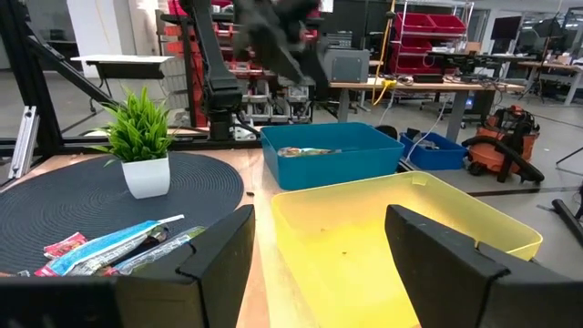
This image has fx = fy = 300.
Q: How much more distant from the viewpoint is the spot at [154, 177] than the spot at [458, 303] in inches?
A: 15.3 inches.
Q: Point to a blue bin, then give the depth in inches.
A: [332, 169], 20.3 inches
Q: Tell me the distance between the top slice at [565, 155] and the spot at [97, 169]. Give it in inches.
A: Not visible.
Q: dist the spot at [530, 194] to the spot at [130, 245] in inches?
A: 110.8 inches.
